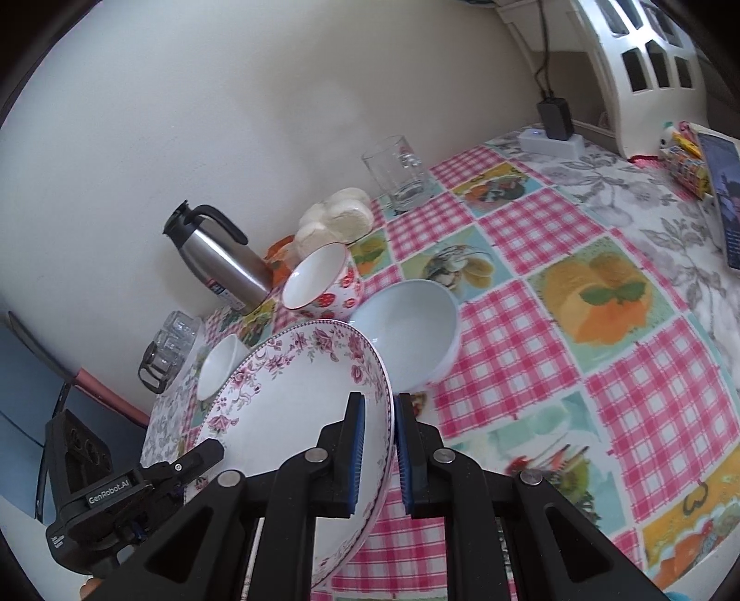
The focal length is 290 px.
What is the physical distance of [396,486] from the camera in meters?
0.206

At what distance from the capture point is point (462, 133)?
48.9cm

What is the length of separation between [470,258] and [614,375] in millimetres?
207

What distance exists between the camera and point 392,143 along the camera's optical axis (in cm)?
40.9

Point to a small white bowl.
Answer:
[217,365]

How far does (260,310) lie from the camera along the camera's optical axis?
1.818ft

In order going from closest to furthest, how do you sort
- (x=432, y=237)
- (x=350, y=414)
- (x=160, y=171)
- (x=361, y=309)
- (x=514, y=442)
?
(x=350, y=414), (x=514, y=442), (x=361, y=309), (x=432, y=237), (x=160, y=171)

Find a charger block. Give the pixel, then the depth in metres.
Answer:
(555, 120), 0.276 metres

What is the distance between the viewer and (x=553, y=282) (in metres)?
0.232

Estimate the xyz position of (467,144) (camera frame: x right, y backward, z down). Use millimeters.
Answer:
(201, -504, -397)

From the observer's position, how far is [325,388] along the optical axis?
7.07 inches

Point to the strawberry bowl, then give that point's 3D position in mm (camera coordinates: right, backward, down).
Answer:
(319,277), at (-84, -415, -72)

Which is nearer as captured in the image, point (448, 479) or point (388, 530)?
point (448, 479)

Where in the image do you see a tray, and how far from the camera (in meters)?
(189, 359), 0.645 meters

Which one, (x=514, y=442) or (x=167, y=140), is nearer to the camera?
(x=514, y=442)

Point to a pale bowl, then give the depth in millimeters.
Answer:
(407, 328), 271 millimeters

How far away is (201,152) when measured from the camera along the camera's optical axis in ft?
1.507

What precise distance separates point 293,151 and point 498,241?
1.518 feet

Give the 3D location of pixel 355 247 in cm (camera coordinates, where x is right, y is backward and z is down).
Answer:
(-3.5, -47.5, -13.5)

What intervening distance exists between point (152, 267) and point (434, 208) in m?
0.790

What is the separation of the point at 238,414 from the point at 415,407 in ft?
0.501

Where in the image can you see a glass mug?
(397, 171)

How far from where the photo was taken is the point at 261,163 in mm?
509
